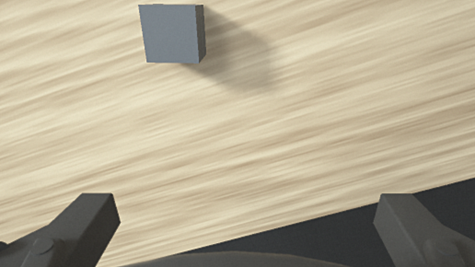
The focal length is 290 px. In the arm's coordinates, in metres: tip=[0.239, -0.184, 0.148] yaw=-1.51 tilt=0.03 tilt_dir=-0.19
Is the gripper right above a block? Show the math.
Block: pixel (173, 32)
Where the gripper would land: (249, 106)
Offset right in the picture ≈ -0.035 m
Offset up in the picture ≈ 0.046 m
Picture right, in the arm's axes = (cos(yaw), sin(yaw)) = (cos(-1.51), sin(-1.51)) = (0.061, -0.998)
Picture up, in the arm's axes = (-sin(yaw), cos(yaw)) = (0.998, 0.061)
Move = offset right × picture right + offset up × picture up = -0.035 × (0.061, -0.998) + 0.046 × (0.998, 0.061) = (0.044, 0.038) m
New position = tip + move = (0.239, -0.184) + (0.044, 0.038) = (0.283, -0.146) m
Distance to move = √(0.044² + 0.038²) = 0.058 m
Lined up (within 0.02 m)? 0.058 ≥ 0.02, so no
